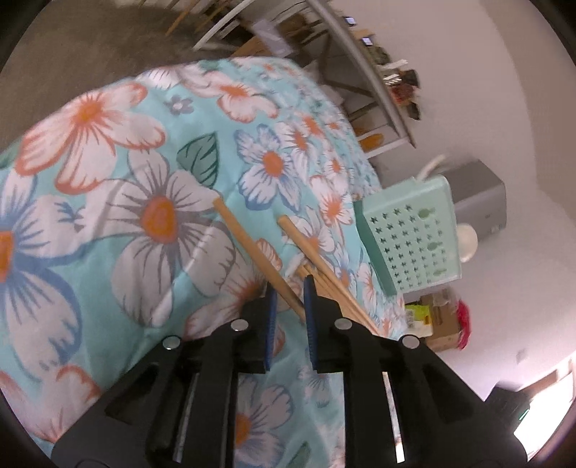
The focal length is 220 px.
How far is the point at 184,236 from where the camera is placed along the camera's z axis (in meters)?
0.081

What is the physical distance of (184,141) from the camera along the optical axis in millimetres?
93

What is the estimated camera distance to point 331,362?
2.59 inches

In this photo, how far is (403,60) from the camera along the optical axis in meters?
1.037

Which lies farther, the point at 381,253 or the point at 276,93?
the point at 381,253

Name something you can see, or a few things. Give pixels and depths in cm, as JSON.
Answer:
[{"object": "turquoise cloth", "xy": [108, 180], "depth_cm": 5.9}]

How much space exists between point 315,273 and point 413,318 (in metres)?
1.690

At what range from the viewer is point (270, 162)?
0.142 metres

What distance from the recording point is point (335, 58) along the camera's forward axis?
1.609 m

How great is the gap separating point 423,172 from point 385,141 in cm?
215.1

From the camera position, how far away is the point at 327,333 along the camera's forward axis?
0.252 feet

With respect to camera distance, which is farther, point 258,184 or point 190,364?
point 258,184

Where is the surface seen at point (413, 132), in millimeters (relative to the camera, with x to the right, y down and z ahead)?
(1317, -1021, 1917)

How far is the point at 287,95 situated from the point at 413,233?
243 mm

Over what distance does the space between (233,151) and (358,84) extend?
2.166 meters

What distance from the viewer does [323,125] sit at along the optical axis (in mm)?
299

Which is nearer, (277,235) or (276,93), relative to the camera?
(277,235)

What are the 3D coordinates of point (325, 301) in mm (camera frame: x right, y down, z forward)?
(17, 33, 97)
